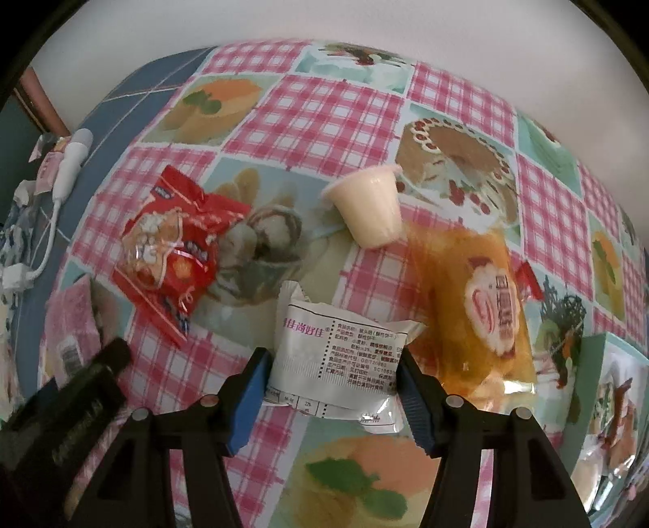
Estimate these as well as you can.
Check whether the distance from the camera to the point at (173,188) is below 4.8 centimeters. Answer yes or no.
No.

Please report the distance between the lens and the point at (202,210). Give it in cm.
11 centimeters.

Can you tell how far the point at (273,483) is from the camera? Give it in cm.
11 centimeters.

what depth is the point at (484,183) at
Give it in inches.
6 inches.

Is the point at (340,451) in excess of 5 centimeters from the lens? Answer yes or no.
Yes.

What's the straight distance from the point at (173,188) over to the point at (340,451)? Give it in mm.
171 millimeters.

